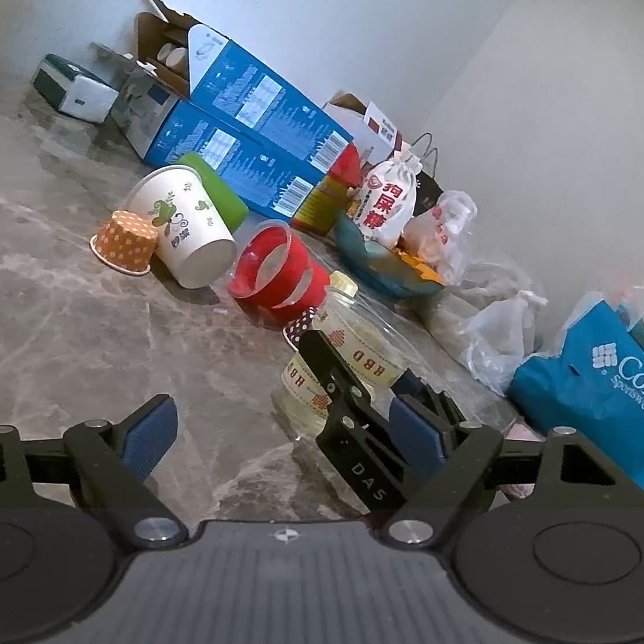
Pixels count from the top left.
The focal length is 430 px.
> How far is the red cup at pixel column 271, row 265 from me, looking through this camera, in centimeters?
About 36.5 cm
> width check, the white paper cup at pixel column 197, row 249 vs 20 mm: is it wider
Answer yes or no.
Yes
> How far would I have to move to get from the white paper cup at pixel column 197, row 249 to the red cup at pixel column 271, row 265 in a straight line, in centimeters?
About 8.7 cm
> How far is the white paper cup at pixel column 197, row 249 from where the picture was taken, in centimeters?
About 29.4 cm
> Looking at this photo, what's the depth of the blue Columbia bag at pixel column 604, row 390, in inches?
About 22.9 in
